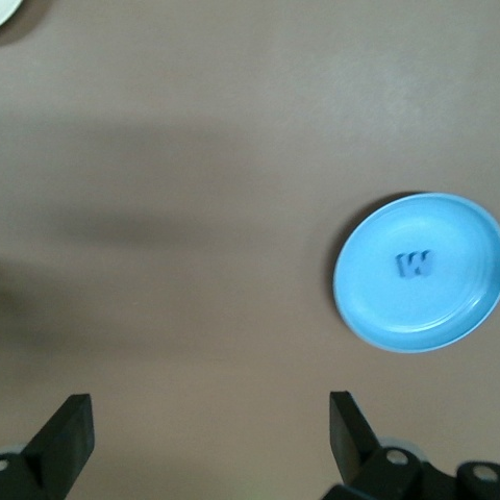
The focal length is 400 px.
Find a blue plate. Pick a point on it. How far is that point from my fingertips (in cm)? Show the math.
Where the fingertips would meet: pixel (212, 398), depth ≈ 16.4 cm
Blue plate: pixel (422, 268), depth ≈ 47.2 cm
Forward = object depth − fingertip depth = 47.2 − 16.4 = 30.8 cm
Right of the fingertips ≈ 22.7 cm
Down from the fingertips ≈ -4.0 cm
Distance = √(forward² + right² + down²) = √(30.8² + 22.7² + (-4.0)²) = 38.5 cm
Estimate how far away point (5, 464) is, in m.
0.104
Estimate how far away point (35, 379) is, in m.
0.551
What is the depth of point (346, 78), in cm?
42.1
